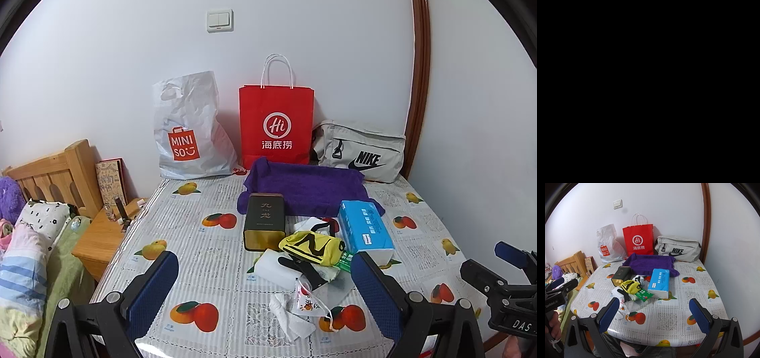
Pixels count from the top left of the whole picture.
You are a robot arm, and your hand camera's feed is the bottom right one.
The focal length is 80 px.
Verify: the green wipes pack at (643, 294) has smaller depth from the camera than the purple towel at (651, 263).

Yes.

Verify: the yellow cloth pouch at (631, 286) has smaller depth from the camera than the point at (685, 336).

No.

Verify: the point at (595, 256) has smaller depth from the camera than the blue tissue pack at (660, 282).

No.

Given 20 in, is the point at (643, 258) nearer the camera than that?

No.

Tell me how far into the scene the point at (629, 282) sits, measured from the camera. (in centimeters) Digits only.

38.7

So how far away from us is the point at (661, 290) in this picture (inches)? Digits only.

13.4

